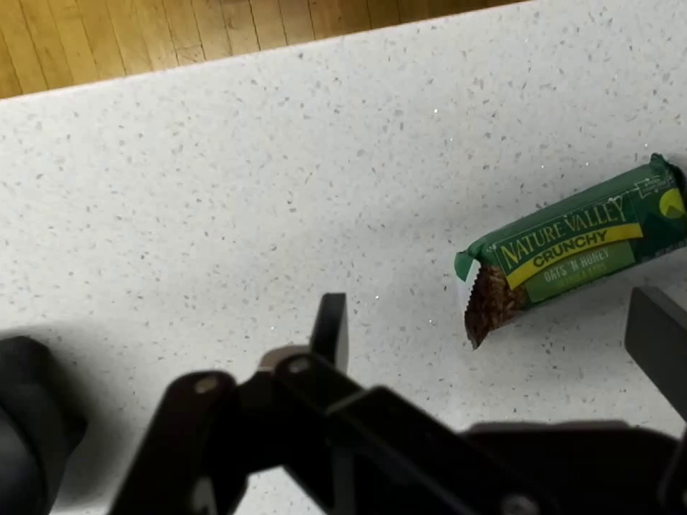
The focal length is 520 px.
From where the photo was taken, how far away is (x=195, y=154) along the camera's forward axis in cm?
27.2

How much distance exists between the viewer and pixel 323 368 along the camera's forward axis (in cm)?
11.6

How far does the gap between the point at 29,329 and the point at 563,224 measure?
0.29 meters

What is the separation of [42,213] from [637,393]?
0.33 meters

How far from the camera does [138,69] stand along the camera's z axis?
117.8 cm

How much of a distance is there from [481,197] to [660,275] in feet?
0.33

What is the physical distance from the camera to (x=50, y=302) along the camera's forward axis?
303 mm

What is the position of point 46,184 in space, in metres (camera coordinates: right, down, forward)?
(-0.151, -0.037, 0.284)

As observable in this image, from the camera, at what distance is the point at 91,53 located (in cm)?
118.0

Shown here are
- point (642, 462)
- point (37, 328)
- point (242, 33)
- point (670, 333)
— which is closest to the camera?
point (642, 462)

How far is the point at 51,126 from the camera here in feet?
0.91

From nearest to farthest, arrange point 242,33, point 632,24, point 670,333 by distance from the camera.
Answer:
point 670,333 < point 632,24 < point 242,33

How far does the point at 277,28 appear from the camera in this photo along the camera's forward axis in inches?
43.85

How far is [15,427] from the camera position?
0.857 ft

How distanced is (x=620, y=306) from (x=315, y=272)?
0.16 metres

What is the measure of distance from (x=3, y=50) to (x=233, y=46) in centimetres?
50.2

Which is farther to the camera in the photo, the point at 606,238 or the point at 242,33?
the point at 242,33

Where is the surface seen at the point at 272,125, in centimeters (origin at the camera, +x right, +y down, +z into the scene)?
(-3.5, -6.5, 26.4)

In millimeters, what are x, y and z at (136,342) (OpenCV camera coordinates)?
(-114, 47, 303)

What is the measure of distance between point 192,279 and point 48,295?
82 mm

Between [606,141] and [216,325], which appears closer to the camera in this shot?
[606,141]

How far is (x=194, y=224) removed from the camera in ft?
0.92

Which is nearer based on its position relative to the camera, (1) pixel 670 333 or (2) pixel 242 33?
(1) pixel 670 333
